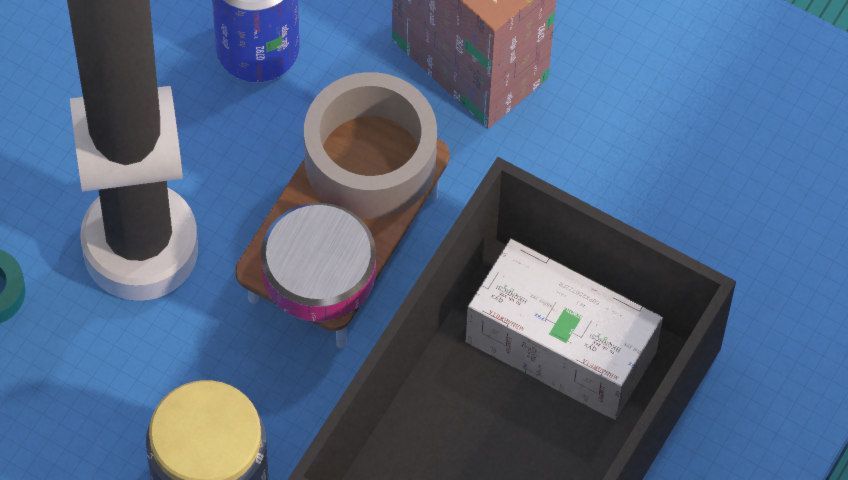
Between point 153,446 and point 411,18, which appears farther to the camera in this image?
point 411,18

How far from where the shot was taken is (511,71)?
2.663 metres

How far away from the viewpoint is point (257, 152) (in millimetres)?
2703

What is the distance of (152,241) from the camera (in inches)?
102.35

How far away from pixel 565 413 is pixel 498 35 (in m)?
0.287

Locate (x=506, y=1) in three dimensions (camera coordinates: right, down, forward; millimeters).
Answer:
(61, -177, 2587)

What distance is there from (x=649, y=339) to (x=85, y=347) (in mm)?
427

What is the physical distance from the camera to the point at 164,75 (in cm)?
273.2

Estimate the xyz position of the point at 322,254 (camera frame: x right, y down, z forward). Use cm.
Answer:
(-7.5, 1.1, 255.7)

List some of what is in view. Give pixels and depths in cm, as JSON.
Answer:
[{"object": "jar", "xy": [206, 435], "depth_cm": 248.0}, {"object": "can", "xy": [318, 262], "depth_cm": 255.4}]

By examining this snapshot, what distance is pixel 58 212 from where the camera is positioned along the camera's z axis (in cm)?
267.8

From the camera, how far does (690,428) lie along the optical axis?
2.606 m

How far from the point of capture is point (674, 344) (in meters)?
2.634

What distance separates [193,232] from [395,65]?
0.227 meters

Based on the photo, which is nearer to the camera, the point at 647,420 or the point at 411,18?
the point at 647,420

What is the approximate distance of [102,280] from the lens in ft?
8.631

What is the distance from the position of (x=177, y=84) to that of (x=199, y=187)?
0.093m
